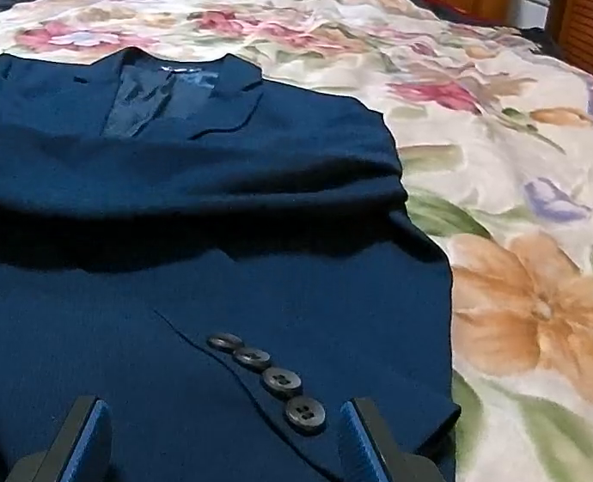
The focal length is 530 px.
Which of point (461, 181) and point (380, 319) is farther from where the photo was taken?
point (461, 181)

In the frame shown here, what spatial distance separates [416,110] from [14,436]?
50.7 centimetres

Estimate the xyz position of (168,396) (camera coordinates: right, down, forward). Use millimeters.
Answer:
(-36, 44, 149)

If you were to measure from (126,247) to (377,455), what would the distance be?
173 mm

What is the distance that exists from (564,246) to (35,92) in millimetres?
438

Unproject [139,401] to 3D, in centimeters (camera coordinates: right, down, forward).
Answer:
(-4.3, 4.5, 14.5)

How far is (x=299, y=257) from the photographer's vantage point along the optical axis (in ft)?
0.873

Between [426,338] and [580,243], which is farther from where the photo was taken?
[580,243]

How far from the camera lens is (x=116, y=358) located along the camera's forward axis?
0.157 m

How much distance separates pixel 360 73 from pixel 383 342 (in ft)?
1.666

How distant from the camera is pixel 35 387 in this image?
0.138 meters

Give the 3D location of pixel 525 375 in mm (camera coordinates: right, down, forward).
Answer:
(102, 57, 223)

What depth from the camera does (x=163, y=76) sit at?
20.69 inches

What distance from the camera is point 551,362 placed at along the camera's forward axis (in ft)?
0.768

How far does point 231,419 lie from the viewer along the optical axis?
0.487 feet

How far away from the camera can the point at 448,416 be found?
15.9 cm

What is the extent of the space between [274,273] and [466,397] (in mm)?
102

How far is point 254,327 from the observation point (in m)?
0.199

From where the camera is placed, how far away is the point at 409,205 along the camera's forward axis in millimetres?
350

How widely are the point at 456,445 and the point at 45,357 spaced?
143mm

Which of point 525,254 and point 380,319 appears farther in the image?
point 525,254
